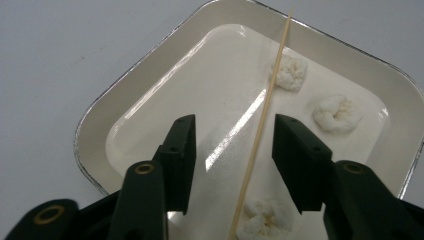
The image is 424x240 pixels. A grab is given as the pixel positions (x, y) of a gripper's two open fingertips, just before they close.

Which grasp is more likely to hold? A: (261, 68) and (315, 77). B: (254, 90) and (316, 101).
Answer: A

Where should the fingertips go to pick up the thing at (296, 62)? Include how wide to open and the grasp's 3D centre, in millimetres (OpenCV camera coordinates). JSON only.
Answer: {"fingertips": [[255, 66], [321, 82]], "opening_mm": 43, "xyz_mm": [49, -29, 140]}

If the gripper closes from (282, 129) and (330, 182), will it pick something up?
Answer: No

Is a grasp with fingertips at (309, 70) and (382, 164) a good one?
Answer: No

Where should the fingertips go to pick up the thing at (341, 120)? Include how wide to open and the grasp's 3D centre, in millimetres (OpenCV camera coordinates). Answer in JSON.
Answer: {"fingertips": [[319, 87], [348, 149]], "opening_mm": 41, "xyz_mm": [72, -2, 128]}

